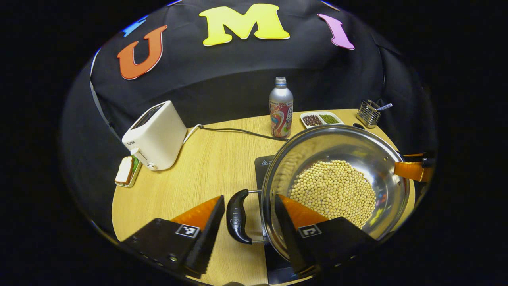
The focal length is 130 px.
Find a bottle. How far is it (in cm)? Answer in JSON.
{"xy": [281, 107], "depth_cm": 27.2}
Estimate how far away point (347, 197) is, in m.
0.152
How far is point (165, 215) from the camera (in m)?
0.208
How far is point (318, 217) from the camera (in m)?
0.083
